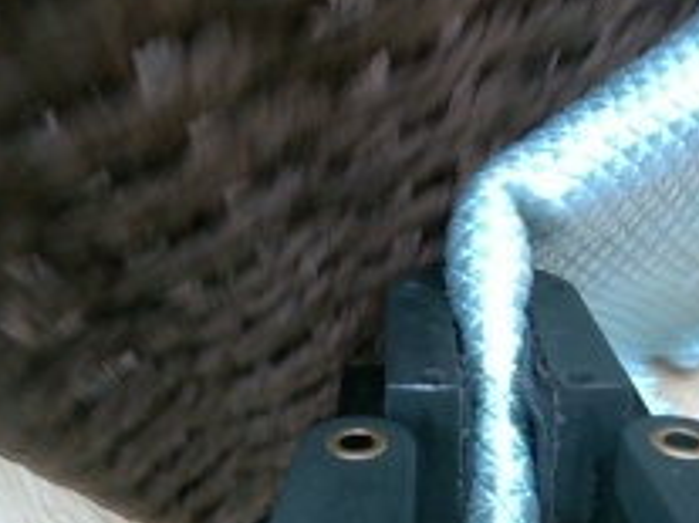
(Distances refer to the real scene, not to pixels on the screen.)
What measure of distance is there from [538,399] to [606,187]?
0.097 ft

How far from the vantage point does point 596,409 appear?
7.3cm

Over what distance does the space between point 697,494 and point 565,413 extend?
1.6cm

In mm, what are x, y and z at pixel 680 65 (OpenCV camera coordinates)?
(42, -25, 90)

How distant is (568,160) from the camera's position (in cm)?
9.0

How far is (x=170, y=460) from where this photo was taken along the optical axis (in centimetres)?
11.9

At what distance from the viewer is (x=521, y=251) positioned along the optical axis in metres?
0.09

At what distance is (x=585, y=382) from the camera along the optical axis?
7.4 cm

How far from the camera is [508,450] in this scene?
82mm

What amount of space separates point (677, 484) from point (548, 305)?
0.03 m

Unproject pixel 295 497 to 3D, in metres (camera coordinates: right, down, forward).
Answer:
(-0.004, 0.020, 0.062)

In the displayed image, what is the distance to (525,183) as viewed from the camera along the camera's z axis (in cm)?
9.1

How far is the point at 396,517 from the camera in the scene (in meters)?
0.06

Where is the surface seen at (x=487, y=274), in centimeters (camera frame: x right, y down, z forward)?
(1.7, 0.2, 9.0)

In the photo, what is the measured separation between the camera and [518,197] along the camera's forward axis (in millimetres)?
92
